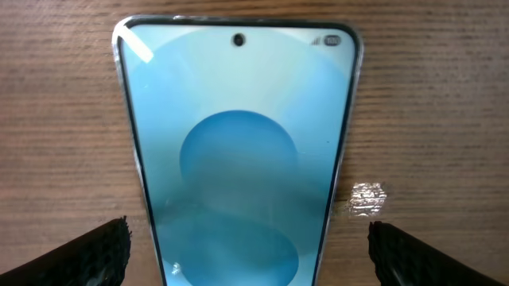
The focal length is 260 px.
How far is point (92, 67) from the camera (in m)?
0.082
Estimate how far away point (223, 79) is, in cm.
7.8
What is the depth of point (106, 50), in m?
0.080
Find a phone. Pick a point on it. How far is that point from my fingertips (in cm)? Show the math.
Where the fingertips would meet: at (252, 235), depth: about 9.5 cm
Phone: at (237, 84), depth: about 7.8 cm
Forward = object depth - fingertip depth = 7.8 - 9.5 = -1.7 cm
Right of the fingertips: about -0.4 cm
Down from the fingertips: about -5.2 cm
Straight-line distance = sqrt(forward^2 + right^2 + down^2) = sqrt((-1.7)^2 + (-0.4)^2 + (-5.2)^2) = 5.5 cm
